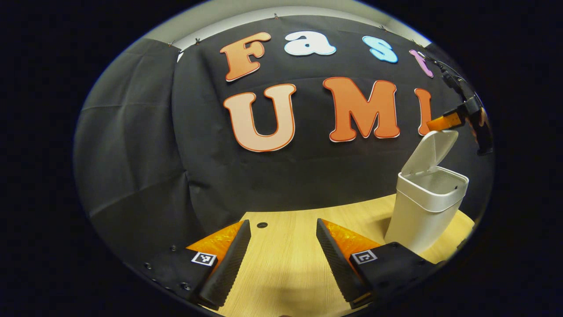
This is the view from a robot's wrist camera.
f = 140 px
The camera sees the wooden table at pixel (x=286, y=259) at a depth of 39.2 cm.
The camera sees the point at (x=242, y=173) at a depth of 65.2 cm.
The distance from the camera to the point at (x=337, y=199) is 64.9 cm.
Weighing the point at (x=354, y=132) against the point at (x=206, y=250) for camera distance, the nearer is the point at (x=206, y=250).
